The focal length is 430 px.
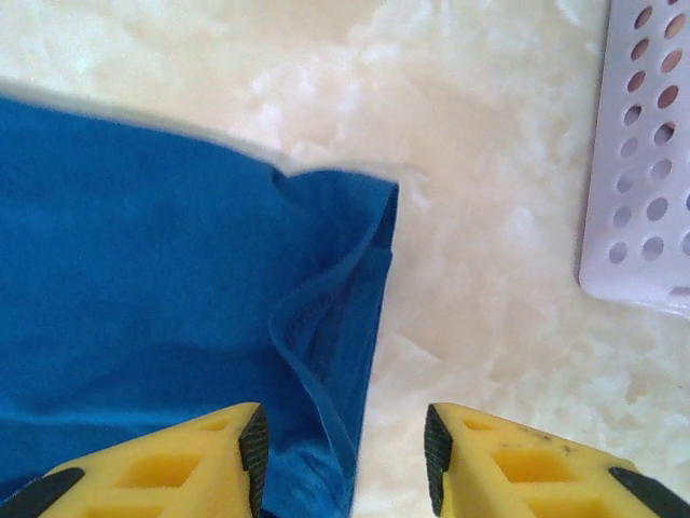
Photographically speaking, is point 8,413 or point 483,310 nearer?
point 8,413

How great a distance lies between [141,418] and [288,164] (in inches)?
3.92

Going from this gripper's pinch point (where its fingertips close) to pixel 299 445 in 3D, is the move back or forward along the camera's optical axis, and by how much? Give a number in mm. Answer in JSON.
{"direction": "forward", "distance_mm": 43}

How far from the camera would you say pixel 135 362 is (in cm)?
13.6

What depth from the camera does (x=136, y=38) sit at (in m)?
0.150

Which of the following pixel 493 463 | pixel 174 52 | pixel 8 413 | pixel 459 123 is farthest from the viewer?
pixel 459 123

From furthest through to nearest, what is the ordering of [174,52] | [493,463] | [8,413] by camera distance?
1. [174,52]
2. [8,413]
3. [493,463]

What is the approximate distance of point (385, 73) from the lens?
17.2cm

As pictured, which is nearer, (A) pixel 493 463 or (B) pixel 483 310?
(A) pixel 493 463

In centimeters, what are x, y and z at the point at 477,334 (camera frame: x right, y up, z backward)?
(5.4, -2.9, -17.3)

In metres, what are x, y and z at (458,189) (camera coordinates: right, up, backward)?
(0.047, 0.031, -0.176)

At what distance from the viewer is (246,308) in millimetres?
144

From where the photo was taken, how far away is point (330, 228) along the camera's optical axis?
150 millimetres

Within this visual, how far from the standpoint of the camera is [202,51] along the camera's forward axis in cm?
15.5

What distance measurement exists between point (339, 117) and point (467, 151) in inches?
2.21

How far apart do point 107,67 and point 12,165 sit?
0.047 meters

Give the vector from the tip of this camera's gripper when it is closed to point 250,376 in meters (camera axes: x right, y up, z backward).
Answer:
(-0.032, -0.002, -0.049)

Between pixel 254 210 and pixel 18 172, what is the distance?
0.238 ft

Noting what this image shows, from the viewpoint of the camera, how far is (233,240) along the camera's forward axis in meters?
0.143

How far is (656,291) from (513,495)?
128 millimetres

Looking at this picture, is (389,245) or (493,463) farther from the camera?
(389,245)

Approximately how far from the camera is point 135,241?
0.136 m

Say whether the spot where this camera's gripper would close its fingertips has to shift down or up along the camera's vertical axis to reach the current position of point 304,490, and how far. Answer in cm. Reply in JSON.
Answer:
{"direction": "down", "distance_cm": 4.0}

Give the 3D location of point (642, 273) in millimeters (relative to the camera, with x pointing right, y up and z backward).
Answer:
(108, -4, -152)

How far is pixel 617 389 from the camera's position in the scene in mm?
187

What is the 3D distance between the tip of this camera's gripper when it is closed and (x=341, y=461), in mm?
48
